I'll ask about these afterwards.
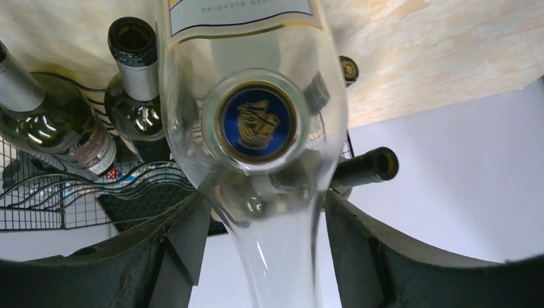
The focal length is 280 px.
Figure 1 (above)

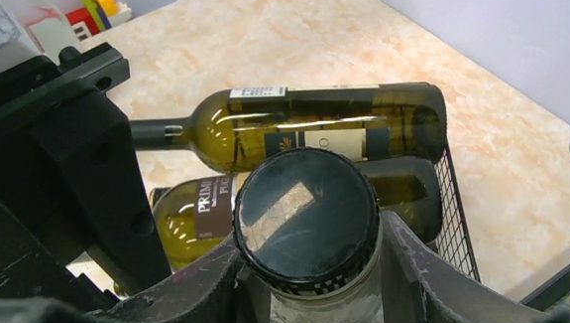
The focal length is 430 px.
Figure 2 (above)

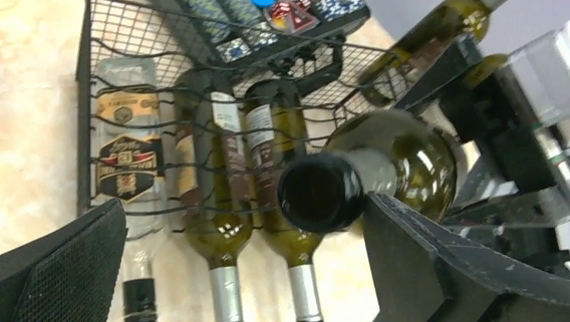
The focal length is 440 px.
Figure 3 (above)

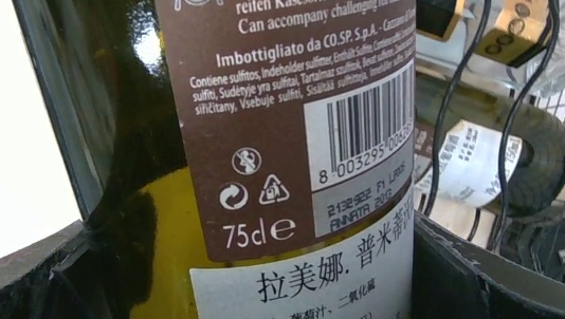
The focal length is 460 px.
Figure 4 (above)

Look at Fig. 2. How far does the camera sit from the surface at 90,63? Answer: 13 cm
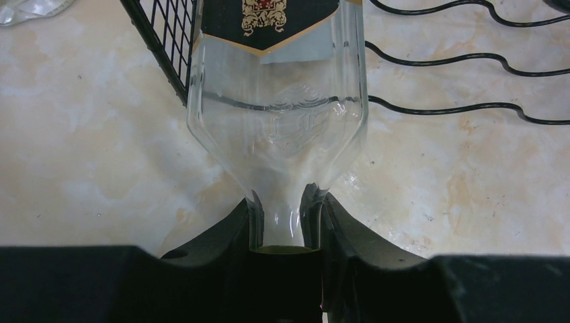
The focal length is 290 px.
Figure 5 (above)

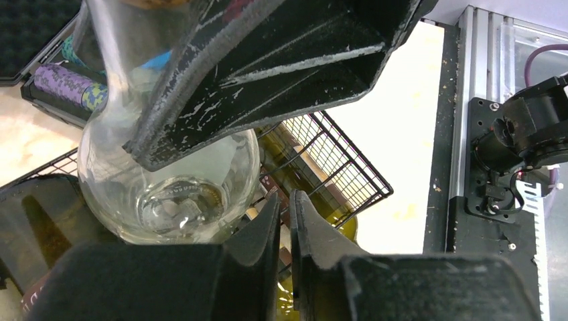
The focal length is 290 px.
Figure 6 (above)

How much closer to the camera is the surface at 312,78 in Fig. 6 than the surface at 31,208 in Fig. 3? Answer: 32 cm
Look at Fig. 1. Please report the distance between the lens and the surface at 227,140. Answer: 11 cm
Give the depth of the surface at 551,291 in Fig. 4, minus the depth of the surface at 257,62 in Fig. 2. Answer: -58 cm
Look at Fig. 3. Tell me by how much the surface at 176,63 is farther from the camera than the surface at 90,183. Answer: 18 cm
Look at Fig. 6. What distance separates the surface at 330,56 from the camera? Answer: 8 cm
